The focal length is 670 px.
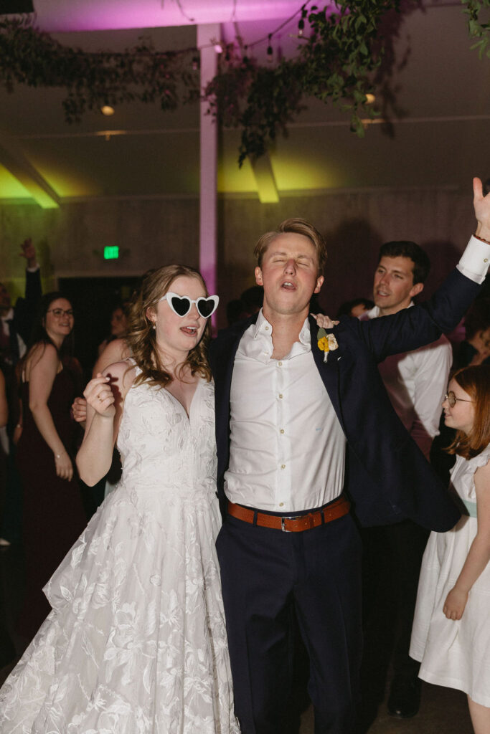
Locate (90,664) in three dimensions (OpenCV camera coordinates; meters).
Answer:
(-0.48, 0.92, 2.08)

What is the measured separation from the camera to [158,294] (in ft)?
7.75

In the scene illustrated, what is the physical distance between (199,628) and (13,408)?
2.58 meters

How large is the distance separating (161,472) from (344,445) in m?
0.61

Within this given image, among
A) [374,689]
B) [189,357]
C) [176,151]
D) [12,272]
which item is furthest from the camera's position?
[12,272]

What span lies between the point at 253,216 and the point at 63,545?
578 centimetres

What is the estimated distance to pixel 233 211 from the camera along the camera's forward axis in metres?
8.48

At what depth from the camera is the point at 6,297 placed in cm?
533

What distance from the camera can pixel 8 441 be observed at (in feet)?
15.7

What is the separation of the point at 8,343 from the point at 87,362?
374 centimetres

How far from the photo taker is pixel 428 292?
26.7 ft

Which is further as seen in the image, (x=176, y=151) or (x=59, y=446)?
(x=176, y=151)

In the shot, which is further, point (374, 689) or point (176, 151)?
point (176, 151)

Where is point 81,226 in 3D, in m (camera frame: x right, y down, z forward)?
(-2.15, -1.86, 8.85)

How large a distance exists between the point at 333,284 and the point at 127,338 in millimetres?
6131

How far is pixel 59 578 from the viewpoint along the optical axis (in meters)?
2.27

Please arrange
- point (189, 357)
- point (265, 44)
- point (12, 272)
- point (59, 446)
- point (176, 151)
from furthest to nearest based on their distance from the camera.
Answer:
1. point (12, 272)
2. point (176, 151)
3. point (265, 44)
4. point (59, 446)
5. point (189, 357)

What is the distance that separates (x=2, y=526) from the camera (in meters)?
5.14

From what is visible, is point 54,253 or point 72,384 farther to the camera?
point 54,253

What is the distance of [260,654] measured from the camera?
6.89 ft

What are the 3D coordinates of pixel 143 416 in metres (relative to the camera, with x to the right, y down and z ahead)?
(-0.33, 0.16, 2.20)

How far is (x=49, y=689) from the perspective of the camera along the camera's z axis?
6.88 ft

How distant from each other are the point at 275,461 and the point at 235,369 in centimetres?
34
